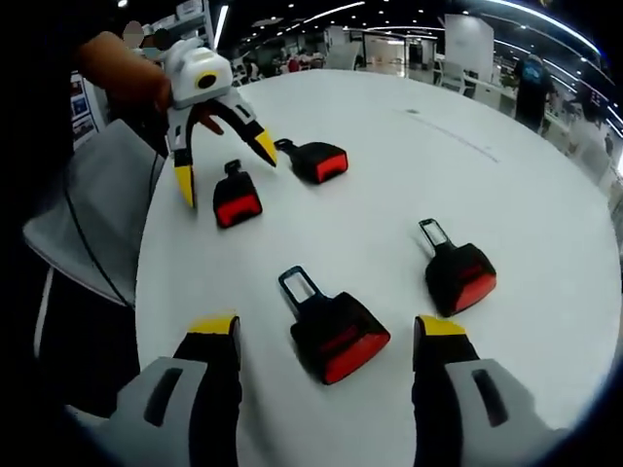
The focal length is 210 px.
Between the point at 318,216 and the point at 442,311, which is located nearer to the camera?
the point at 442,311

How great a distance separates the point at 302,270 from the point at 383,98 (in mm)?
569

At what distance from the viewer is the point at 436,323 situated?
8.1 cm

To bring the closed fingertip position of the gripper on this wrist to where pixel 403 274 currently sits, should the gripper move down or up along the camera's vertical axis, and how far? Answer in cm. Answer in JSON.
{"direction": "up", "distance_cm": 2.3}

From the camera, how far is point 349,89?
0.579 m

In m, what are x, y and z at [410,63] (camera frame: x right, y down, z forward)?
(1.942, -3.447, 2.895)

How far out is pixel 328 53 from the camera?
1.188 m

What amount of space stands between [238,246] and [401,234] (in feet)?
0.538

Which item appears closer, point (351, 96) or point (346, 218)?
point (346, 218)

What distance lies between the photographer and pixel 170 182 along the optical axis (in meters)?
0.328

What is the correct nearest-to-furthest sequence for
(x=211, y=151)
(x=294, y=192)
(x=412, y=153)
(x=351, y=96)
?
(x=294, y=192) → (x=412, y=153) → (x=211, y=151) → (x=351, y=96)

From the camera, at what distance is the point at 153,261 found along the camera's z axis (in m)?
0.198

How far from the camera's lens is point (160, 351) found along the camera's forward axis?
123 millimetres

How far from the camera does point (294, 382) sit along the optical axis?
11.2 centimetres

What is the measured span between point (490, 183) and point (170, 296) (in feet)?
1.478

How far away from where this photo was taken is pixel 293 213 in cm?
22.4

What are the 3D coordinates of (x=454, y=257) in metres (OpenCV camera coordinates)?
(0.107, 0.022, 0.134)

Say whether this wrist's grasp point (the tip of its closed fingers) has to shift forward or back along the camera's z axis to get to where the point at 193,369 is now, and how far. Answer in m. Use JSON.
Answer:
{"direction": "back", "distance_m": 0.072}

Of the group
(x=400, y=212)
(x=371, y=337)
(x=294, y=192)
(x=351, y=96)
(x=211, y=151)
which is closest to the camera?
(x=371, y=337)

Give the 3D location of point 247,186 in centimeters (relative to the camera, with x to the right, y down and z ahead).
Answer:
(-7.5, -4.7, 21.1)

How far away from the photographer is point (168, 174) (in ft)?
1.163

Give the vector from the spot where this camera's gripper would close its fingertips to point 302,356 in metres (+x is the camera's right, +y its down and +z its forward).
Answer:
(-0.014, 0.028, 0.000)

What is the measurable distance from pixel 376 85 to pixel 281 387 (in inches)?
34.25

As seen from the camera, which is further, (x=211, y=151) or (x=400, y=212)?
(x=211, y=151)

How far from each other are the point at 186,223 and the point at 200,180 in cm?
10.8

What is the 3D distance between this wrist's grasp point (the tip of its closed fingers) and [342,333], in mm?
18

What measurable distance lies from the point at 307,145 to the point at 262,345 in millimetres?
247
